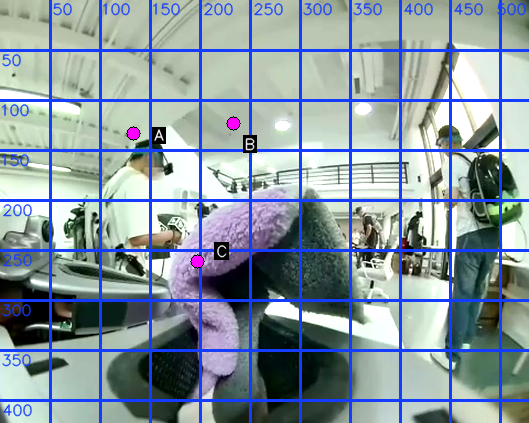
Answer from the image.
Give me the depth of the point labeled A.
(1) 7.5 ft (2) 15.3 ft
1

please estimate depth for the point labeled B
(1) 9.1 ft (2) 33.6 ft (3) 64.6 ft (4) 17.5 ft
4

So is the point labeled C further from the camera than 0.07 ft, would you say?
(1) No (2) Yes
2

